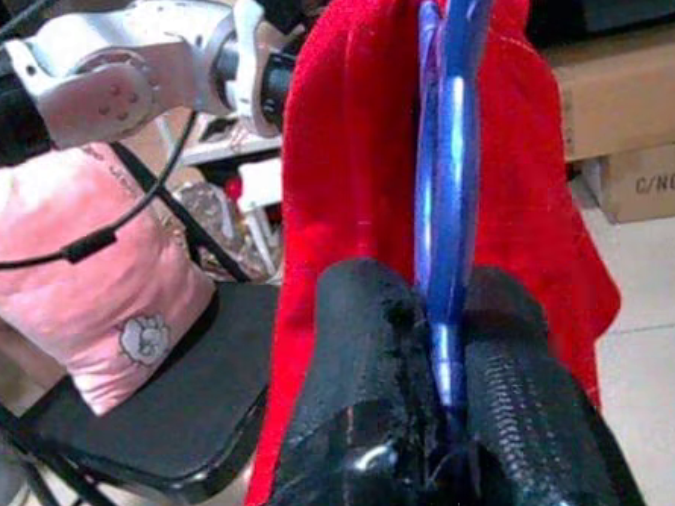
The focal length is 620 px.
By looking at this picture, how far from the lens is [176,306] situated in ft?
3.095

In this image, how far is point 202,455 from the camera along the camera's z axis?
812 mm

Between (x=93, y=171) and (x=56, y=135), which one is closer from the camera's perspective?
(x=56, y=135)

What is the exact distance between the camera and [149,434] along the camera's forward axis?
0.862 m

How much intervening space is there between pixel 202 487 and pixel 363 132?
757mm

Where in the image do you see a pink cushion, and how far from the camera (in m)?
(90, 281), 0.859 m

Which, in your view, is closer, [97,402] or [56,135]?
[56,135]

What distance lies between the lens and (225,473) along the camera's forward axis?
814mm

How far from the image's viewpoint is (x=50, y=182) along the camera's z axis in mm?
846

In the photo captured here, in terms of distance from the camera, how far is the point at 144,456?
83.5 cm

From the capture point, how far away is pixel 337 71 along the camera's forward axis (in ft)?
0.418

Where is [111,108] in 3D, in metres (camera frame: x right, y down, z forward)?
(-0.129, -0.084, 0.357)

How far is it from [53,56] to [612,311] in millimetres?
313

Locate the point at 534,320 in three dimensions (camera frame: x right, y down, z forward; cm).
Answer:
(2.5, 0.9, 7.7)

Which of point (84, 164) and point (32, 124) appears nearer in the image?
point (32, 124)

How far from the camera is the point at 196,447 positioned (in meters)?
0.823

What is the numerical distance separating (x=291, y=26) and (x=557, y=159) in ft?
0.731

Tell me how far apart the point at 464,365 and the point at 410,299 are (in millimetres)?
11
